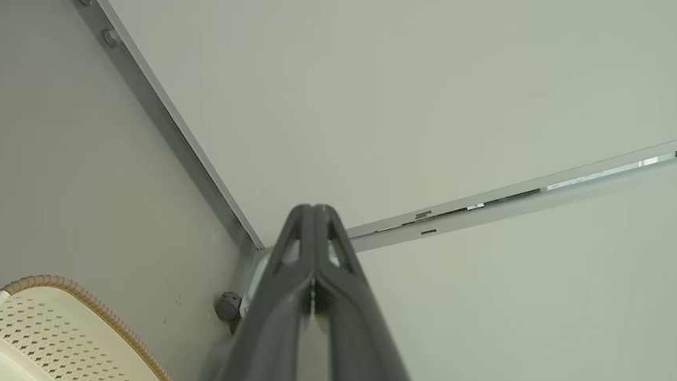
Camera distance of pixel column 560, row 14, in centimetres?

65.6 centimetres

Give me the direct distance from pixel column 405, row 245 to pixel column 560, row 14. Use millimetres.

547 millimetres

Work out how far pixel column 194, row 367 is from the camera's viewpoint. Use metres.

0.719 metres

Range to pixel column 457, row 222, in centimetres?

91.0 centimetres

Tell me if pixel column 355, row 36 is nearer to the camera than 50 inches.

yes

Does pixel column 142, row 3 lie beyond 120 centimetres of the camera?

no

